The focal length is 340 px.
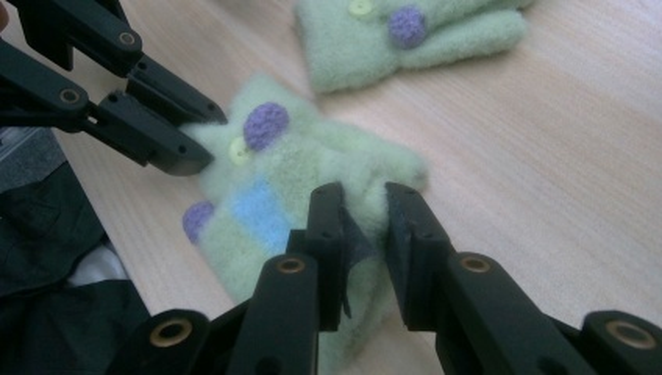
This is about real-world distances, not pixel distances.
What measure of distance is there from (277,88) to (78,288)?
21.1cm

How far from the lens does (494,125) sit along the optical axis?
0.134 metres

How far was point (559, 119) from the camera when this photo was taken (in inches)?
5.10

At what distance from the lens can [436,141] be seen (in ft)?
0.449

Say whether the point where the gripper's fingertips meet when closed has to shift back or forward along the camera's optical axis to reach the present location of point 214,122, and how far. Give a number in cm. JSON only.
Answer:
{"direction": "forward", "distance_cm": 1.9}

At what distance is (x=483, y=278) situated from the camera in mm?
63

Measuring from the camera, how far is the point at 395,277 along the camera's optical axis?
81 mm

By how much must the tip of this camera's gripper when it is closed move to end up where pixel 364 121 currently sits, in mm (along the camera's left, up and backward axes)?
(-6, 35, -34)

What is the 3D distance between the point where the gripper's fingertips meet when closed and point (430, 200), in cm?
3.3

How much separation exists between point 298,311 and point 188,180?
0.120 metres

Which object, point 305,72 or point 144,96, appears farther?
point 305,72

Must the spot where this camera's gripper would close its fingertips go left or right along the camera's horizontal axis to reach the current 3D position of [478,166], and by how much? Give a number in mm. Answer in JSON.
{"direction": "right", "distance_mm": 48}

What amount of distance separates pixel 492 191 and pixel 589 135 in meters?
0.042

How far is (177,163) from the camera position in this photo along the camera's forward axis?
0.126 metres

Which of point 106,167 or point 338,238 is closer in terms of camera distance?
point 338,238

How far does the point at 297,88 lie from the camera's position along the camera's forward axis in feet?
0.527

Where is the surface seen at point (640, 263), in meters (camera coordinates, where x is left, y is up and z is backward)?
(-0.099, -0.024, -0.108)

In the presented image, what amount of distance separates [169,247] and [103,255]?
0.149 meters

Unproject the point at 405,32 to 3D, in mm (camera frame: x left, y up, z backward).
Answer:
(-30, 63, -137)

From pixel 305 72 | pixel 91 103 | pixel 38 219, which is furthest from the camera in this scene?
pixel 38 219

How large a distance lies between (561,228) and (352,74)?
98 millimetres

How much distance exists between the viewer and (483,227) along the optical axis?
0.399ft

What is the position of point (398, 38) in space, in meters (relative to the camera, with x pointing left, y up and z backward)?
(-0.028, 0.061, -0.139)

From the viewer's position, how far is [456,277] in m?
0.064

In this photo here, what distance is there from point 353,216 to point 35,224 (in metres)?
0.319

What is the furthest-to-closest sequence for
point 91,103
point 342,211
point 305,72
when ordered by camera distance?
point 305,72 > point 91,103 > point 342,211

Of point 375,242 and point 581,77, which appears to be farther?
point 581,77
